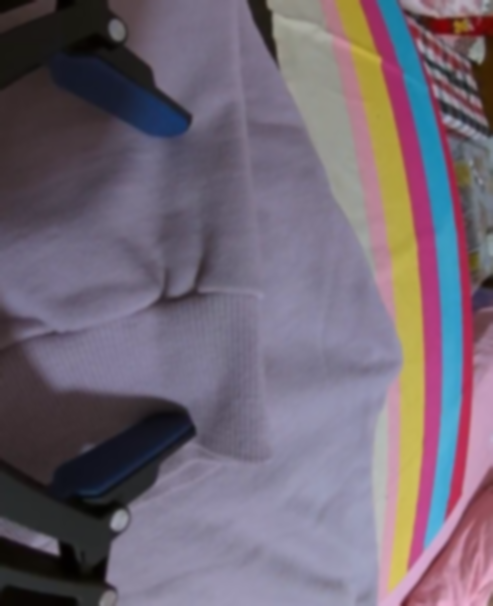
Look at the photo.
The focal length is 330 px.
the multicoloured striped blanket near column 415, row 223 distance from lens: 24.8 cm
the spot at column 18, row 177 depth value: 8.6 cm
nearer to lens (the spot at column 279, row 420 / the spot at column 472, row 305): the spot at column 279, row 420
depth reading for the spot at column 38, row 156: 8.9 cm
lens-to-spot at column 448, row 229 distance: 29.1 cm
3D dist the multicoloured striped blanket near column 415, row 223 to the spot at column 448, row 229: 7.9 cm
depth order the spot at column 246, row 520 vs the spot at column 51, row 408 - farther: the spot at column 246, row 520
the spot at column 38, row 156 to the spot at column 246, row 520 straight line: 19.9 cm
